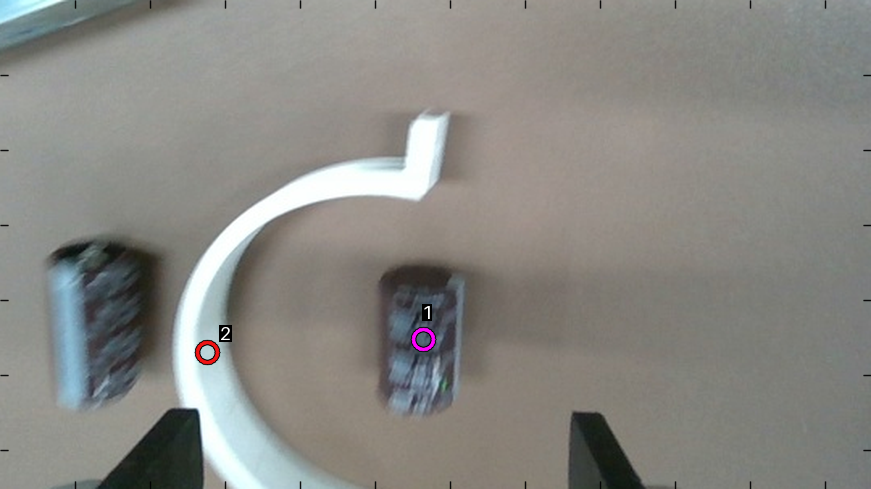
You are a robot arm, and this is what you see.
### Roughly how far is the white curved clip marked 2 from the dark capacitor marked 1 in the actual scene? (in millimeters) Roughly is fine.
90 mm

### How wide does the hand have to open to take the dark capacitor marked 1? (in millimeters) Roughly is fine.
31 mm

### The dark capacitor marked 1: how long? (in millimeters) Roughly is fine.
55 mm

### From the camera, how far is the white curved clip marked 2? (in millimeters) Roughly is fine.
248 mm

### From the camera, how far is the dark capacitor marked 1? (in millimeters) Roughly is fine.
223 mm

